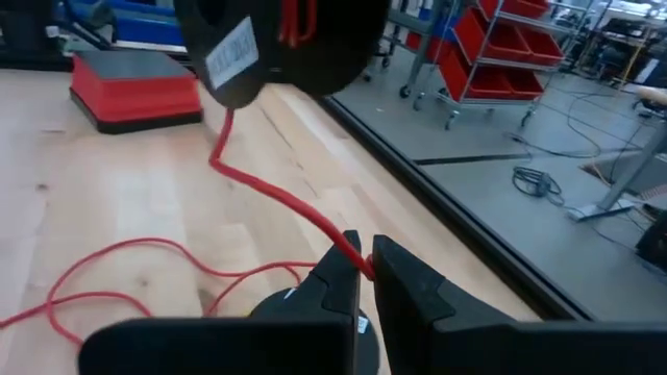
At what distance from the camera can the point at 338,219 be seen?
11.91 inches

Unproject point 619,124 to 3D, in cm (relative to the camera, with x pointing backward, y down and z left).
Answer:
(-370.5, -72.0, -315.8)

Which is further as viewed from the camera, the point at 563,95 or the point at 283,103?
the point at 563,95

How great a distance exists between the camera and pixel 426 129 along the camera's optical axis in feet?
8.924

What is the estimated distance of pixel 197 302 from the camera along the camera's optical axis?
8.04 inches

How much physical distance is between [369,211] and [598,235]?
2.131m

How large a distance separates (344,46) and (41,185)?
286 millimetres

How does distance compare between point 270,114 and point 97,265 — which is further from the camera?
point 270,114

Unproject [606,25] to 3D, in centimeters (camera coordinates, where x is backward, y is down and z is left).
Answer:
(-445.0, -218.3, -360.8)

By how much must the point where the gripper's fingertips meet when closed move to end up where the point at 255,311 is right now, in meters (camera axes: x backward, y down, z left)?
(-0.062, 0.044, 0.051)

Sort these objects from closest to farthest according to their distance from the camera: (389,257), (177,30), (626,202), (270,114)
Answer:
(389,257) → (270,114) → (177,30) → (626,202)

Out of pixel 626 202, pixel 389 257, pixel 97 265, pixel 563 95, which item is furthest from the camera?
pixel 563 95

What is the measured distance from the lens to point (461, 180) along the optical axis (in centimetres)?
210.3

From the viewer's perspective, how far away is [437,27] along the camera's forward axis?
3.014m

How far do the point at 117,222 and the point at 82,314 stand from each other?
3.07 inches

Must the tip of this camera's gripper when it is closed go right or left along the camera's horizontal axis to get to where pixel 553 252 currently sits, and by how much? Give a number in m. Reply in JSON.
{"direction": "right", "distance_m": 1.067}

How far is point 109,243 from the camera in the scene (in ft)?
0.746

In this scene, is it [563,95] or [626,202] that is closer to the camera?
[626,202]

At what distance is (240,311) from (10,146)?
0.266 metres

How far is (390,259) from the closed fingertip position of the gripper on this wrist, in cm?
2.4

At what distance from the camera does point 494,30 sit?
2.643 metres

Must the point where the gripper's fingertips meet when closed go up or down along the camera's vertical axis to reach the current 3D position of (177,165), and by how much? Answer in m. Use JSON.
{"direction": "up", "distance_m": 0.042}

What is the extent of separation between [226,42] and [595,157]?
3.717m

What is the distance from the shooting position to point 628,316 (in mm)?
1379

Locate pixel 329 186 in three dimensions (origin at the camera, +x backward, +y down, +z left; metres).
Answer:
(-0.342, -0.002, 0.005)

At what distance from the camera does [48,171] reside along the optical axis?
0.275m

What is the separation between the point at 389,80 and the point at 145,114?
3.694m
